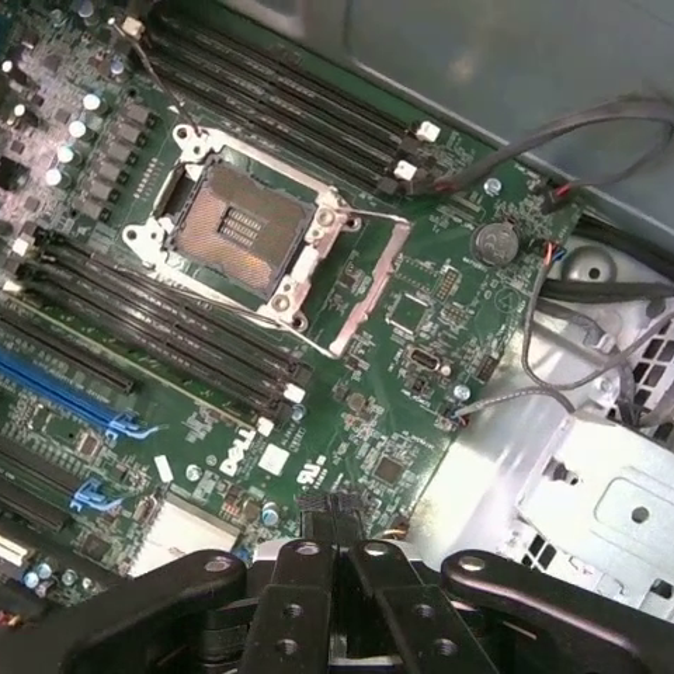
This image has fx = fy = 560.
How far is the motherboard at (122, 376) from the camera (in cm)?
28.6
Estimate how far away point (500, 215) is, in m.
0.269
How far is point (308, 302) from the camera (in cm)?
27.5
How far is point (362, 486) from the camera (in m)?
0.280
